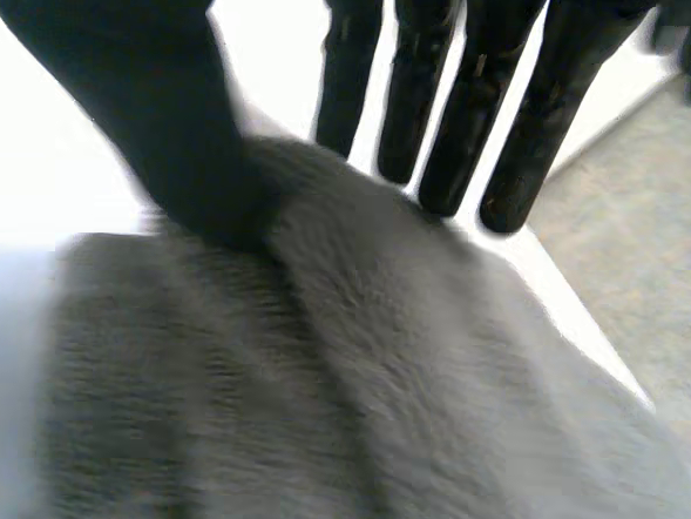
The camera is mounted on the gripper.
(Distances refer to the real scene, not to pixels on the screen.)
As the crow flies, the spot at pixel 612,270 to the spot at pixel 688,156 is 8.1in.
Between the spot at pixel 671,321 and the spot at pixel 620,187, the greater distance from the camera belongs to the spot at pixel 620,187.
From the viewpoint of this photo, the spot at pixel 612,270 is 27.9in away.
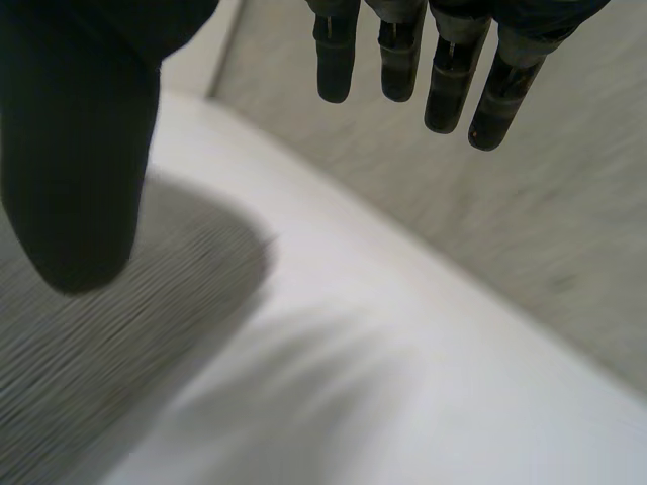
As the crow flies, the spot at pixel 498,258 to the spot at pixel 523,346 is 5.8in.
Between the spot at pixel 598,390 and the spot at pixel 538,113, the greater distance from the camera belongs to the spot at pixel 538,113.
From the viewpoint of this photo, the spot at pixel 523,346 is 19.2in away.
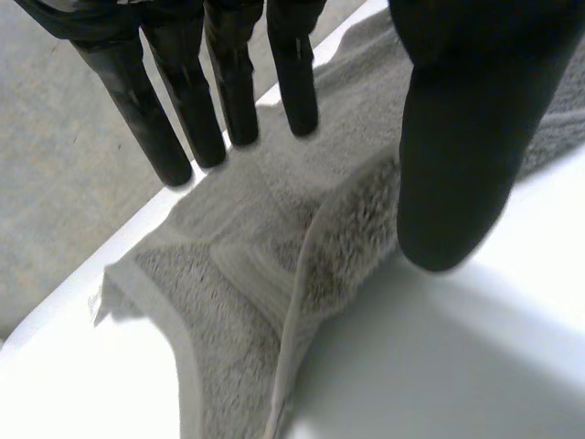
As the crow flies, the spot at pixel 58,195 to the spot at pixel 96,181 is 2.4in.
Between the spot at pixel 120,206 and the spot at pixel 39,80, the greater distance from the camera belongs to the spot at pixel 120,206.
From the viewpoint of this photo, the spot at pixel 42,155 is 22.2in away.
